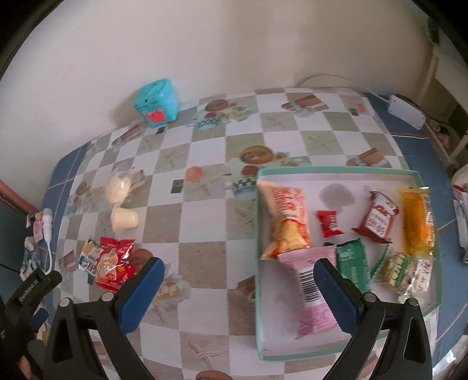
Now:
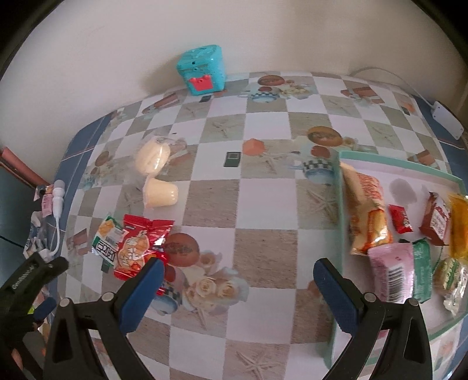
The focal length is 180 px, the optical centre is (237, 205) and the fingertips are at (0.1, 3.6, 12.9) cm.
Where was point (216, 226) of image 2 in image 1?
[166, 241]
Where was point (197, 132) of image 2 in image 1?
[153, 163]
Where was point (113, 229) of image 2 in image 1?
[93, 248]
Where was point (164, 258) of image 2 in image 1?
[131, 269]
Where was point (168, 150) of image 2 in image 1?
[129, 183]
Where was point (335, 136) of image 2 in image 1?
[266, 153]
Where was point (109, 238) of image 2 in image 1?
[90, 255]
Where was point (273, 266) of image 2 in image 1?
[208, 271]
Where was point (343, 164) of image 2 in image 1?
[261, 181]
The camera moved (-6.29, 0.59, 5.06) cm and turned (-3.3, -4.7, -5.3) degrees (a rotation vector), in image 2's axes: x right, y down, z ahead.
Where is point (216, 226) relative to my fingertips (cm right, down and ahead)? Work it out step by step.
Same point in image 1: (166, 241)
Lens distortion: too large to triangulate
Estimated depth ≈ 20.2 cm
Right of the camera = (x − centre x) × depth ÷ focal length = (216 − 237) × 20.2 ÷ 180 = -2.4 cm
Down from the camera = (y − centre y) × depth ÷ focal length = (226 − 205) × 20.2 ÷ 180 = 2.4 cm
From the fingertips = (right, down, depth) − fingertips = (-2.4, 2.4, 20.2) − (0.1, 3.6, 12.9) = (-2.5, -1.2, 7.3) cm
Between the fingers? no
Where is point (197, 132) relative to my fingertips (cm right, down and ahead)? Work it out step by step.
Same point in image 1: (153, 163)
Lens distortion: too large to triangulate
Estimated depth ≈ 26.7 cm
Right of the camera ≈ -6.3 cm
Down from the camera ≈ -11.8 cm
From the fingertips = (right, down, depth) − fingertips = (-6.3, -11.8, 26.7) − (0.1, 3.6, 12.9) = (-6.4, -15.4, 13.8) cm
Between the fingers? no
